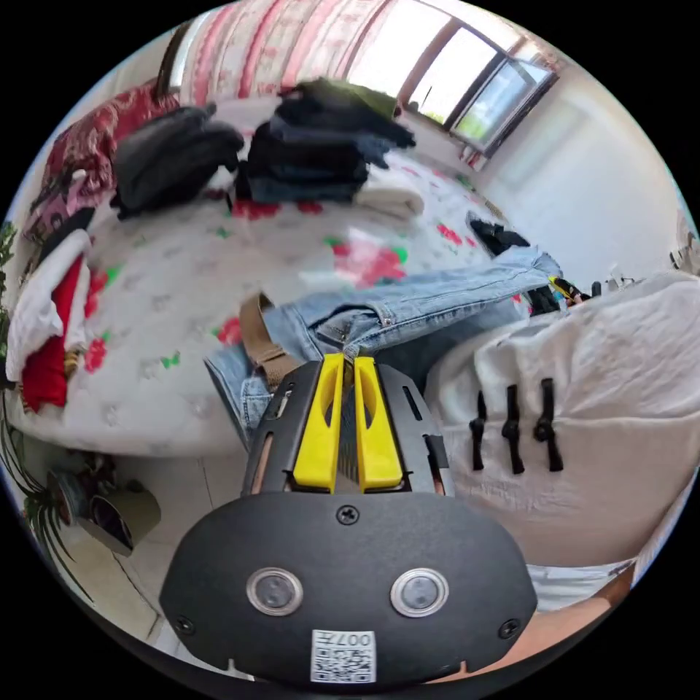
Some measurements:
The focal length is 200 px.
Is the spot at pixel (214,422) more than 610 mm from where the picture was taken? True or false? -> false
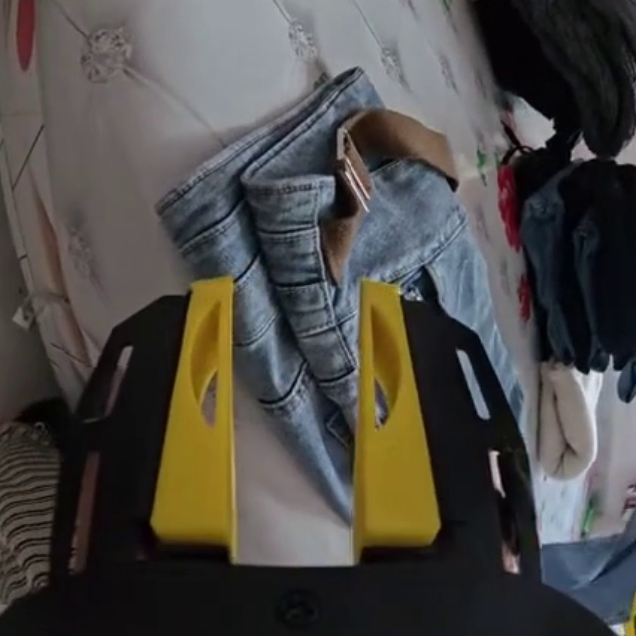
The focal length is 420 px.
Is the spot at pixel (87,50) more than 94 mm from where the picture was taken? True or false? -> true
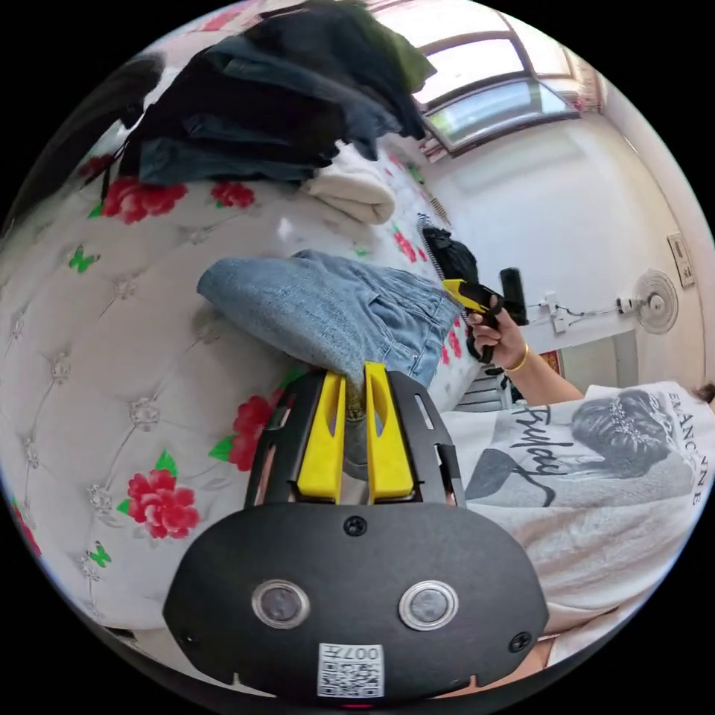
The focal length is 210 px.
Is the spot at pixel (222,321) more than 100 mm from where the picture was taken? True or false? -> true
